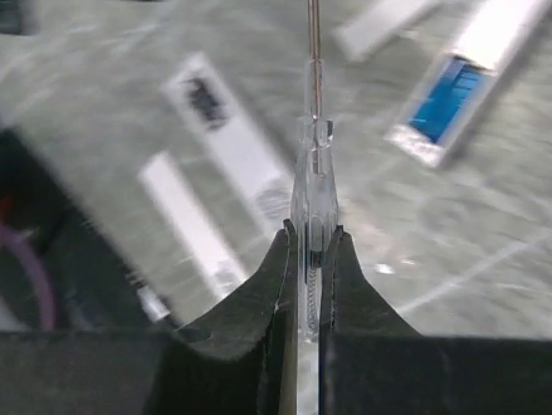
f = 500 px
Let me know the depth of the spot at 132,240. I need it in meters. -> ~0.402 meters
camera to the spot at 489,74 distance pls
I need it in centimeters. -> ~24.2 centimeters
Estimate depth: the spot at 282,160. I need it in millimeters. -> ~313 millimeters
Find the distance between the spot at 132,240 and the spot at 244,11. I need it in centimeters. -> ~19.4 centimeters
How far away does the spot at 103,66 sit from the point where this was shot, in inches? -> ~16.7 inches
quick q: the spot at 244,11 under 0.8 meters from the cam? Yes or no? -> Yes
